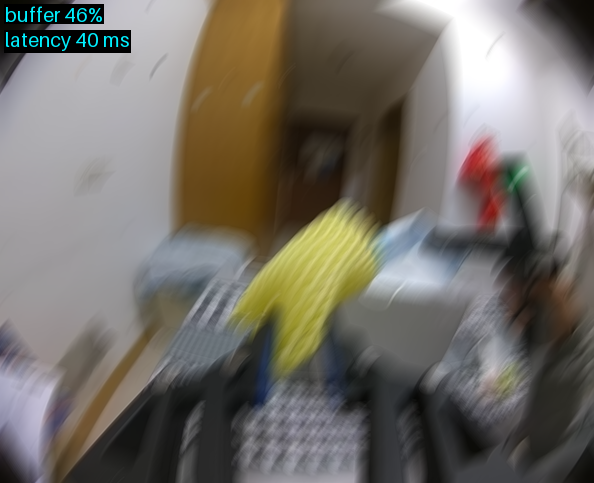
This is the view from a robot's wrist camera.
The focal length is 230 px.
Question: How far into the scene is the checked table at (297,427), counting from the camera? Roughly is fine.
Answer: 215 mm

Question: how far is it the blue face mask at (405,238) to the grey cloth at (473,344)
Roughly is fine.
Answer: 289 mm

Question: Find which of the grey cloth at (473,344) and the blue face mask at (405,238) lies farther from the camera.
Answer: the grey cloth

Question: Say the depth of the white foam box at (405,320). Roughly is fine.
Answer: 236 mm

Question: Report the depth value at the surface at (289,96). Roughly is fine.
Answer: 2465 mm

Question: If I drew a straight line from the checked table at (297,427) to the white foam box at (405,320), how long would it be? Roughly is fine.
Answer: 179 mm

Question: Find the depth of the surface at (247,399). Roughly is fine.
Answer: 64 mm

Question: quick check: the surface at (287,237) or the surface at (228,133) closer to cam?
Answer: the surface at (228,133)

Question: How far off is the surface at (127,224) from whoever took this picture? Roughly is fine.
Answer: 919 mm

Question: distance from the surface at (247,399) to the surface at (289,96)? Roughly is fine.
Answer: 3242 mm

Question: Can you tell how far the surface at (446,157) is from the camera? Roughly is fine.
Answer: 1251 mm

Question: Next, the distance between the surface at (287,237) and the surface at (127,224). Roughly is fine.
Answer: 2788 mm

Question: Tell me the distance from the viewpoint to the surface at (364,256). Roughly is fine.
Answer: 137 mm

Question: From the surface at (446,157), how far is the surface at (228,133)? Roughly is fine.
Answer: 1492 mm

